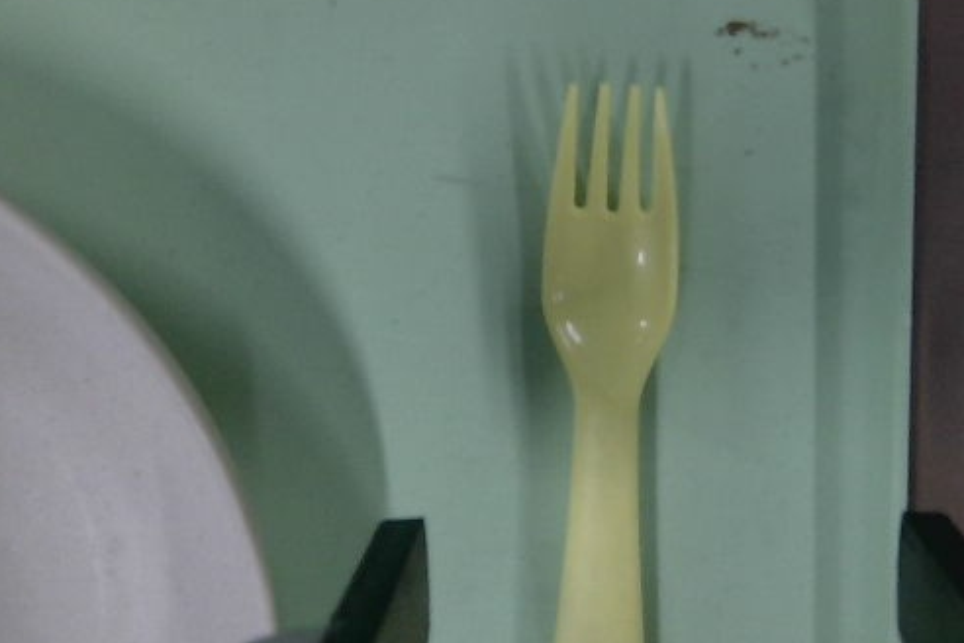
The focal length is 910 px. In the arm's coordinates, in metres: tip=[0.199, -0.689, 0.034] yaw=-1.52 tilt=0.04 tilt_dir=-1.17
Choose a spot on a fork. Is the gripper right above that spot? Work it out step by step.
Fork: pixel (612, 255)
Where the gripper would land: (647, 498)
Offset right in the picture ≈ -0.006 m
Offset up in the picture ≈ 0.051 m
Picture right, in the arm's axes = (cos(yaw), sin(yaw)) = (cos(-1.52), sin(-1.52)) = (0.051, -0.999)
Picture up, in the arm's axes = (-sin(yaw), cos(yaw)) = (0.999, 0.051)
Move = offset right * picture right + offset up * picture up = -0.006 * (0.051, -0.999) + 0.051 * (0.999, 0.051) = (0.051, 0.009) m
New position = tip + move = (0.199, -0.689) + (0.051, 0.009) = (0.250, -0.680) m
Length of the move = sqrt(0.051^2 + 0.009^2) = 0.052 m
Lined up (within 0.02 m)? 0.052 >= 0.02, so no
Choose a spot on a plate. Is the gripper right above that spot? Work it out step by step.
Plate: pixel (110, 569)
Where the gripper would land: (647, 498)
Offset right in the picture ≈ -0.107 m
Offset up in the picture ≈ -0.010 m
Picture right, in the arm's axes = (cos(yaw), sin(yaw)) = (cos(-1.52), sin(-1.52)) = (0.051, -0.999)
Picture up, in the arm's axes = (-sin(yaw), cos(yaw)) = (0.999, 0.051)
Move = offset right * picture right + offset up * picture up = -0.107 * (0.051, -0.999) + (-0.010) * (0.999, 0.051) = (-0.015, 0.106) m
New position = tip + move = (0.199, -0.689) + (-0.015, 0.106) = (0.184, -0.583) m
Length of the move = sqrt((-0.015)^2 + 0.106^2) = 0.107 m
Lined up (within 0.02 m)? 0.107 >= 0.02, so no
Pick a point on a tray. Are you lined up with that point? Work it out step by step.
Tray: pixel (271, 53)
Where the gripper would land: (647, 498)
Offset right in the picture ≈ -0.067 m
Offset up in the picture ≈ 0.091 m
Picture right, in the arm's axes = (cos(yaw), sin(yaw)) = (cos(-1.52), sin(-1.52)) = (0.051, -0.999)
Picture up, in the arm's axes = (-sin(yaw), cos(yaw)) = (0.999, 0.051)
Move = offset right * picture right + offset up * picture up = -0.067 * (0.051, -0.999) + 0.091 * (0.999, 0.051) = (0.087, 0.072) m
New position = tip + move = (0.199, -0.689) + (0.087, 0.072) = (0.286, -0.617) m
Length of the move = sqrt(0.087^2 + 0.072^2) = 0.113 m
Lined up (within 0.02 m)? 0.113 >= 0.02, so no
